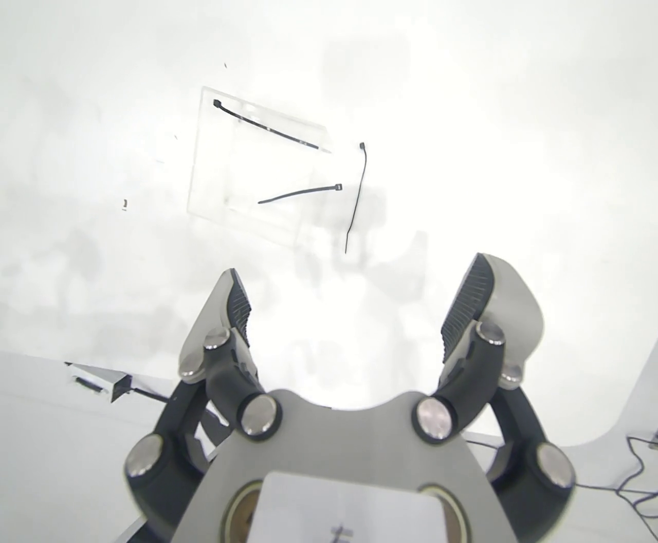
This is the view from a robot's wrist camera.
how far between point <100, 184> and the white counter at <514, 128>
In centimeters, please.
=> 38.3 cm
How far is point <120, 402> from point <300, 279> (centimeters)?
=> 174.1 cm
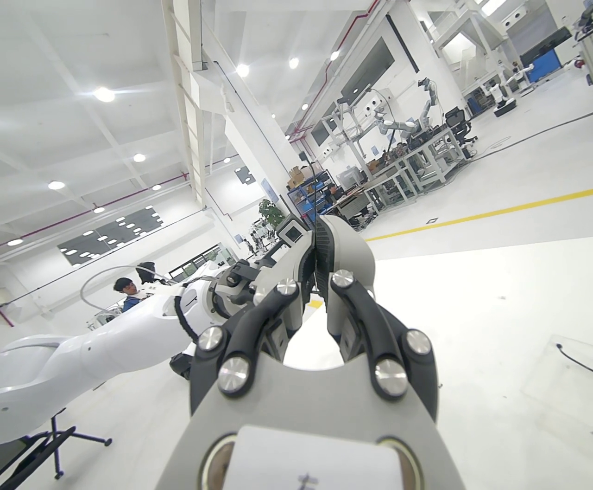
how far between point <208, 66> and point <235, 159>
In centimeters, please.
=> 285.9 cm
How far is point <257, 132> from point <113, 141> (centimeters)?
=> 329.4 cm
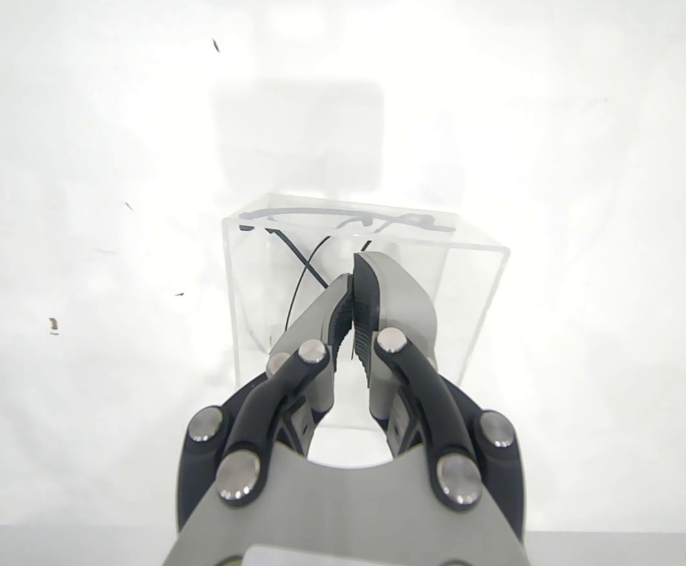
how far between point <146, 418> and point <131, 93>
In centimeters, please.
=> 19.2 cm
How far is point <677, 6> from point <519, 53> (centimeters)?
=> 5.3 cm
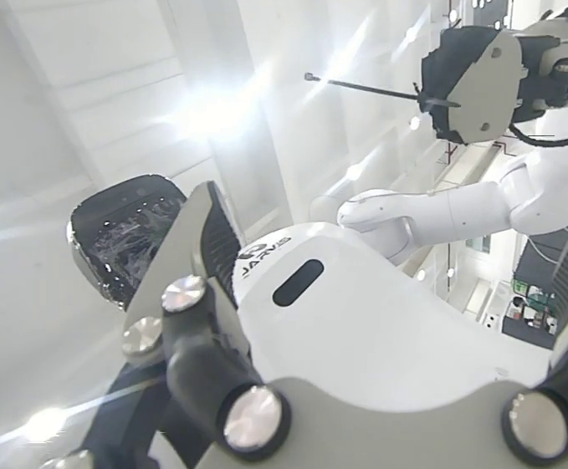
how far between point <1, 310> and point <171, 51>
In centimeters, please.
=> 280.1 cm
How far is point <20, 242> from point <502, 372> (centimeters)?
=> 459.7 cm
